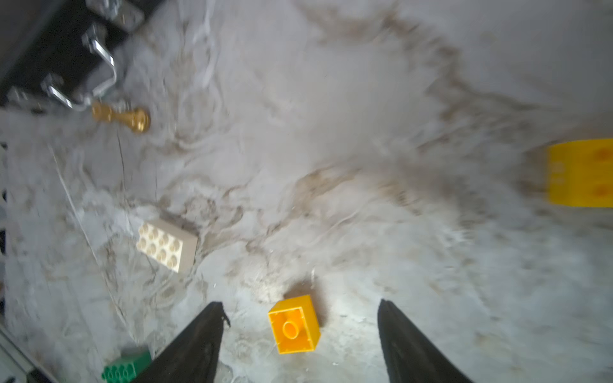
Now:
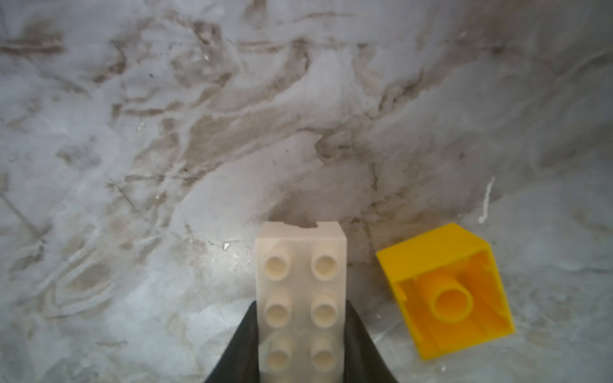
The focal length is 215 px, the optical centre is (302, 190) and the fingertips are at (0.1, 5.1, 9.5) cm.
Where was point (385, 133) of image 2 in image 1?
[269, 244]
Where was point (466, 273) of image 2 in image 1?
[295, 317]
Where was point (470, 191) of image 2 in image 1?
[305, 273]
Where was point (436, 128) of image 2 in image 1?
[288, 244]
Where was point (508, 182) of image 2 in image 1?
[320, 270]
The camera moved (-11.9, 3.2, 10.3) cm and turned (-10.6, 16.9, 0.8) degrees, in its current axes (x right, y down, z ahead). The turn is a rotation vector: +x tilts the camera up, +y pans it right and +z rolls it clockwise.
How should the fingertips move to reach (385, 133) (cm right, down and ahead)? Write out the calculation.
Match in image 1: (269, 244)
Lens distortion: small
With the camera's turn undone = (269, 244) rotated by (10.6, -16.9, -0.8) degrees = (201, 207)
Parallax in x = 201 - 385 = -184 px
Pixels from centre = 201 - 302 = -101 px
Depth = (focal length * move right - pixels from centre * move ahead) / parallax = (215 * (-11.9) - (-101) * 10.3) / (-184) = (-2558.5 - (-1040.3)) / (-184) = -1518.2 / (-184) = 8.3 cm
Right of the camera ~ 3.2 cm
Down from the camera ~ -2.0 cm
From the fingertips = (right, down, depth) - fingertips = (3.2, -2.0, 8.3) - (0.1, 5.1, 9.5) = (3.1, -7.1, -1.2) cm
Between the fingers? no
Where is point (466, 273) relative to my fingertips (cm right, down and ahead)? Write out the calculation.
Match in image 1: (295, 317)
Lens distortion: small
With the camera's turn undone = (295, 317) rotated by (10.6, -16.9, -0.8) degrees = (234, 273)
Parallax in x = 234 - 466 = -232 px
Pixels from centre = 234 - 302 = -68 px
Depth = (focal length * move right - pixels from centre * move ahead) / parallax = (215 * (-11.9) - (-68) * 10.3) / (-232) = (-2558.5 - (-700.4)) / (-232) = -1858.1 / (-232) = 8.0 cm
Right of the camera ~ 6.2 cm
Down from the camera ~ 2.9 cm
From the fingertips = (right, down, depth) - fingertips = (6.2, 2.9, 8.0) - (0.1, 5.1, 9.5) = (6.1, -2.2, -1.5) cm
Between the fingers? no
